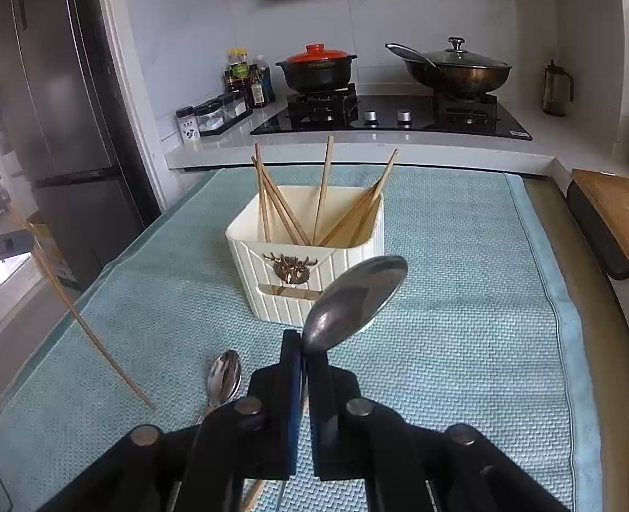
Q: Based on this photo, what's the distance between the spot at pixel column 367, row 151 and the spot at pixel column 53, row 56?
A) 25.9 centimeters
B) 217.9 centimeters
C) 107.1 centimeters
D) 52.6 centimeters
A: C)
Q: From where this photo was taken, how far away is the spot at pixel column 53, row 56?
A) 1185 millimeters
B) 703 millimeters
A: B)
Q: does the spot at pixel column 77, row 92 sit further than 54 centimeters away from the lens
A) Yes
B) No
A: A)
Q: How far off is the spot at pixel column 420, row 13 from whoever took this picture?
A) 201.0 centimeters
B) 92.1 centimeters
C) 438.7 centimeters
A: B)
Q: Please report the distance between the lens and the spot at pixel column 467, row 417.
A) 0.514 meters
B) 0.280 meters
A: B)
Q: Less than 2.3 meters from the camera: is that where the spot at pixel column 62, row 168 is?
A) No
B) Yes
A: B)
